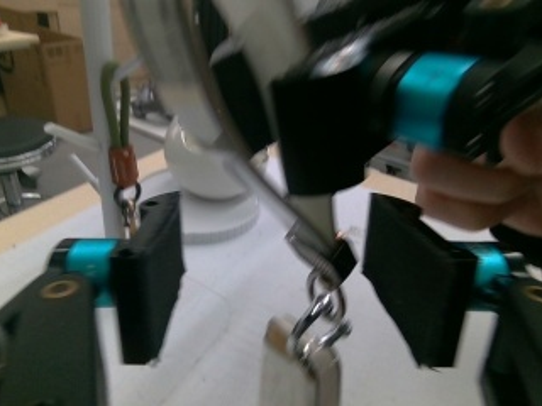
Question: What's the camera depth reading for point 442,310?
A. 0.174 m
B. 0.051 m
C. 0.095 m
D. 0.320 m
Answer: C

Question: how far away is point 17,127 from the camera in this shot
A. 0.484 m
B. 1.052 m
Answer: B

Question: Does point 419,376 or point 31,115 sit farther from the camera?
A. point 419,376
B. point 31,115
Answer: B

